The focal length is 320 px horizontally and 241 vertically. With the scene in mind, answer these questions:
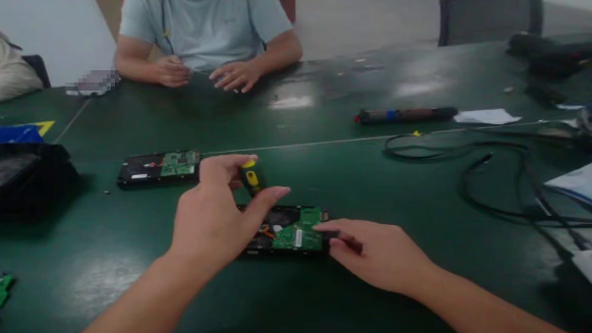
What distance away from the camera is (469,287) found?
0.993 ft

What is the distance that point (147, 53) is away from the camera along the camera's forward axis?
110.6 centimetres

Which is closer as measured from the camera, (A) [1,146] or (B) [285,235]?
(B) [285,235]

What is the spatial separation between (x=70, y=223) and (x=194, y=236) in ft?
1.14

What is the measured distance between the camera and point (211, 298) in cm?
33.7

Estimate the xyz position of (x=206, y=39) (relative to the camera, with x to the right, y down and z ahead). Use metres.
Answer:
(-0.307, -0.547, 1.166)

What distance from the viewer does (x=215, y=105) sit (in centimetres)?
91.8

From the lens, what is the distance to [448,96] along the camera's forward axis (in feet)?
2.79

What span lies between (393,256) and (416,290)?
0.155ft

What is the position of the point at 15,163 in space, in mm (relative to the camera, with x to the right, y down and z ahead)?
(-473, -11, 498)

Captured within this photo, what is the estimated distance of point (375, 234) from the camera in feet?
1.17

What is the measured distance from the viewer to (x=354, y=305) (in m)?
0.37

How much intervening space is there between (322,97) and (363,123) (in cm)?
19.6

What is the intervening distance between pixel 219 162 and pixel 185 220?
0.243ft

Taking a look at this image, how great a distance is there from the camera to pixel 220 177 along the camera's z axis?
0.902ft

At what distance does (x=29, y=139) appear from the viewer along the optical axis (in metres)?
0.65

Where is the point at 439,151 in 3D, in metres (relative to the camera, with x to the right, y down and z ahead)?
(0.246, -0.027, 0.622)

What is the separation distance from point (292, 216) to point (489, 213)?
10.53 inches

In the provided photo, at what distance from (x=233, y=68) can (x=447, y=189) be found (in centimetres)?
66.1
